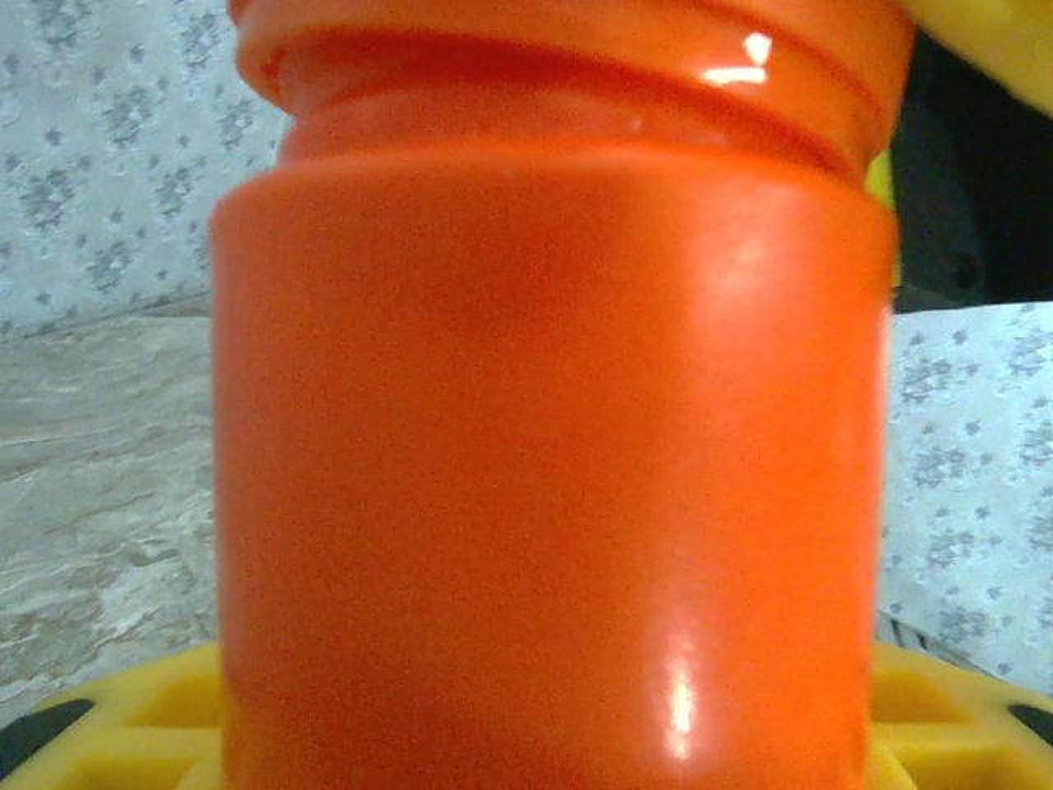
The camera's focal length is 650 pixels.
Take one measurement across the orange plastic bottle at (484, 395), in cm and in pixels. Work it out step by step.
True size: about 5.5 cm
Edges: (216, 395), (882, 395)
Apparent size = 882 - 216 = 666 px
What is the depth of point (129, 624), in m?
0.336
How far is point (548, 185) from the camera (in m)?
0.043
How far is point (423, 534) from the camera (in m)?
0.046
